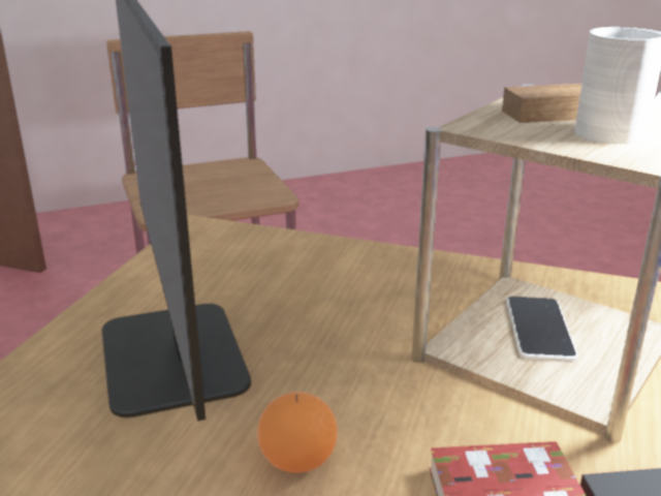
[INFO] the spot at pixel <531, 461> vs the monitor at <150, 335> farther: The monitor at <150, 335>.
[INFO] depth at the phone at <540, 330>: 96.7 cm.
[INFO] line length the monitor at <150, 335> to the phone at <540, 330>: 52.5 cm.
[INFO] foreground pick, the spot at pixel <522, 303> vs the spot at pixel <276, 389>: The spot at pixel <276, 389>.
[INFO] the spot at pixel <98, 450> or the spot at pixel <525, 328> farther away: The spot at pixel <525, 328>.
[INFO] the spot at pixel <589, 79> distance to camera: 75.7 cm.
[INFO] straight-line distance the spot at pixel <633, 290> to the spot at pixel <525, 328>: 24.8 cm.
